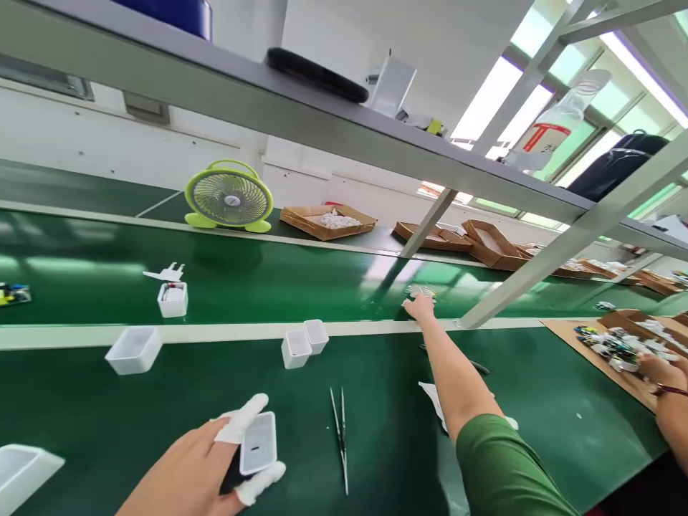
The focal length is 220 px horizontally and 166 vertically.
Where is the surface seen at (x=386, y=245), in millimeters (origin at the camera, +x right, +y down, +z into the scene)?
(197, -78, 999)

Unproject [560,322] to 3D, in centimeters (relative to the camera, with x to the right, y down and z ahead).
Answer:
(78.7, 31.1, 72.4)

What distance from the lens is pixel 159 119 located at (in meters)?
1.54

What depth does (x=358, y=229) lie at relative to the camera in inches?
38.84

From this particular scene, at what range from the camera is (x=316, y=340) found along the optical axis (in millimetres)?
372

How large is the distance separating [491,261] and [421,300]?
79.8cm

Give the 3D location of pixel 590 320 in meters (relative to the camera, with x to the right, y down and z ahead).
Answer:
(1.021, 0.342, 0.808)

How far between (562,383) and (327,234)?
2.762 feet

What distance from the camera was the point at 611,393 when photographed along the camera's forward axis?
1.537 feet

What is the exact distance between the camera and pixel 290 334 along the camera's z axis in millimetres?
378

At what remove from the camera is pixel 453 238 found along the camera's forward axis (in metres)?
1.28

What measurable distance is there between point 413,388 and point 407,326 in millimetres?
153

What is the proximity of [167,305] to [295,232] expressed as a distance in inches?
22.54

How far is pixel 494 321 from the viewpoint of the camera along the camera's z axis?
2.195ft

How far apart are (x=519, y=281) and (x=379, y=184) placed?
5.888 feet

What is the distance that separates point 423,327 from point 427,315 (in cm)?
3.9

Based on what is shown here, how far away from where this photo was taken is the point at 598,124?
76.34 inches

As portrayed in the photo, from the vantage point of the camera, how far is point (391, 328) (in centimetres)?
47.5
